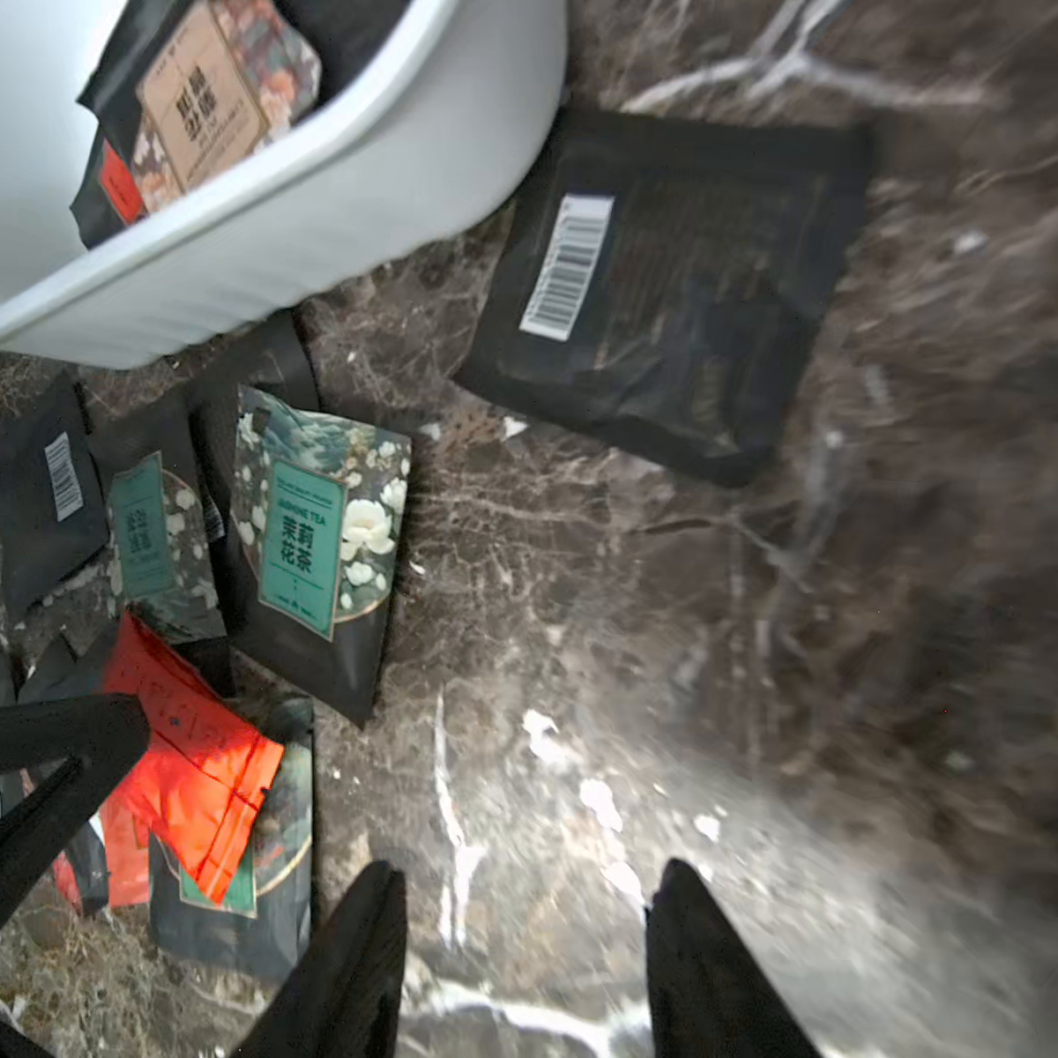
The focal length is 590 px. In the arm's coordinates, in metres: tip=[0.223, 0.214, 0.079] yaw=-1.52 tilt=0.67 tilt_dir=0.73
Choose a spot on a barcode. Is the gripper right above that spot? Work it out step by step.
Barcode: at (582, 222)
Where the gripper would land: (635, 760)
Offset right in the image ≈ -0.013 m
Offset up in the image ≈ 0.135 m
Image right, in the arm's axes = (cos(yaw), sin(yaw)) = (cos(-1.52), sin(-1.52)) = (0.051, -0.999)
Image up, in the arm's axes = (-sin(yaw), cos(yaw)) = (0.999, 0.051)
Move = offset right × image right + offset up × image up = -0.013 × (0.051, -0.999) + 0.135 × (0.999, 0.051) = (0.134, 0.020) m
New position = tip + move = (0.223, 0.214) + (0.134, 0.020) = (0.357, 0.234) m
Length of the move = √(0.134² + 0.020²) = 0.135 m
Lined up (within 0.02 m)? 0.135 ≥ 0.02, so no
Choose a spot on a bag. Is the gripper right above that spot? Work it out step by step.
Bag: at (670, 266)
Where the gripper would land: (635, 760)
Offset right in the image ≈ 0.010 m
Offset up in the image ≈ 0.119 m
Image right, in the arm's axes = (cos(yaw), sin(yaw)) = (cos(-1.52), sin(-1.52)) = (0.051, -0.999)
Image up, in the arm's axes = (-sin(yaw), cos(yaw)) = (0.999, 0.051)
Move = offset right × image right + offset up × image up = 0.010 × (0.051, -0.999) + 0.119 × (0.999, 0.051) = (0.119, -0.004) m
New position = tip + move = (0.223, 0.214) + (0.119, -0.004) = (0.342, 0.210) m
Length of the move = √(0.119² + (-0.004)²) = 0.119 m
Lined up (within 0.02 m)? 0.119 ≥ 0.02, so no
